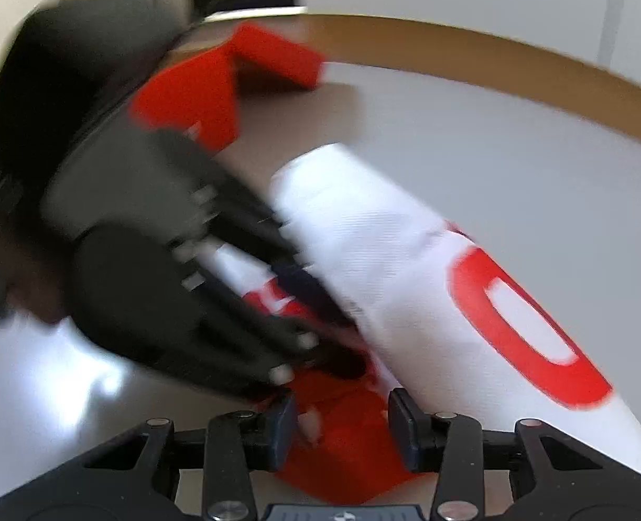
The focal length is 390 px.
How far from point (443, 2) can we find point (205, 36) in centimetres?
79.0

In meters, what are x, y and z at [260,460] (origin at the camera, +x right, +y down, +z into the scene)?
(-0.015, 0.047, 0.083)

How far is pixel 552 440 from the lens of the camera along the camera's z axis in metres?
0.071

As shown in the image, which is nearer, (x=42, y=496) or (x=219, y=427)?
(x=42, y=496)

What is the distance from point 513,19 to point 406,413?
60.7 cm

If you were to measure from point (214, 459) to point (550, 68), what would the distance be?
0.651 metres

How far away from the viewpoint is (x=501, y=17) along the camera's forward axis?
0.464 meters

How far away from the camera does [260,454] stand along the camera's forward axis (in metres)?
0.083

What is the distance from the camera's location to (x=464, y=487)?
58mm

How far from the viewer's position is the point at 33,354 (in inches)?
9.03

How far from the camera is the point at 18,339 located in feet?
0.783

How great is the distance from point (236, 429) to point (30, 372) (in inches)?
9.38

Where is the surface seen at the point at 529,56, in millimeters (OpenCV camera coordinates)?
(312, -326, 484)

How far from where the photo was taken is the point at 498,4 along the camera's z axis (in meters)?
0.454

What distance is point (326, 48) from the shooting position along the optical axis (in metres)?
0.643

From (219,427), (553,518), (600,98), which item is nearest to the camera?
(553,518)

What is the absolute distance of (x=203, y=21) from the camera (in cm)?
126.6

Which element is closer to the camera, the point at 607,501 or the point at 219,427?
the point at 607,501

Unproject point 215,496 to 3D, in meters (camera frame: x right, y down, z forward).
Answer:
(-0.019, 0.040, 0.057)

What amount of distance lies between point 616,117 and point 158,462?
2.266ft

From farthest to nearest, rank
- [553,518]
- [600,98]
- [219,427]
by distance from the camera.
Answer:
[600,98] → [219,427] → [553,518]

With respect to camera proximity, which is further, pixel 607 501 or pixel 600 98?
pixel 600 98

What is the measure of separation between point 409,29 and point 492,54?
0.139 m
